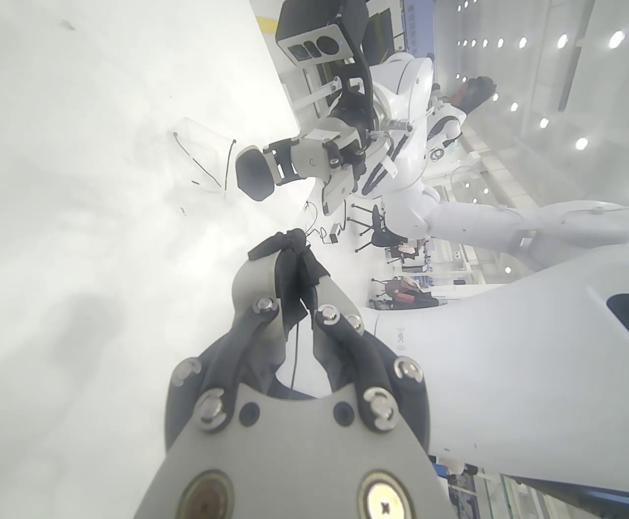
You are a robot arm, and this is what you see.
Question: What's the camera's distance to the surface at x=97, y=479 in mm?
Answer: Approximately 213mm

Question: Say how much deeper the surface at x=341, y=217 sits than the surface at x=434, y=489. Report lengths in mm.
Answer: Approximately 2740mm

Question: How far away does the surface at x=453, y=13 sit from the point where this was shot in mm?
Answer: Approximately 4461mm

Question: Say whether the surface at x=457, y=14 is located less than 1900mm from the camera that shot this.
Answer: No

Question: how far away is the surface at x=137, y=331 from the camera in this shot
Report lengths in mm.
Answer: Approximately 254mm

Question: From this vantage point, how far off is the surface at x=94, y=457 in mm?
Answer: Approximately 213mm

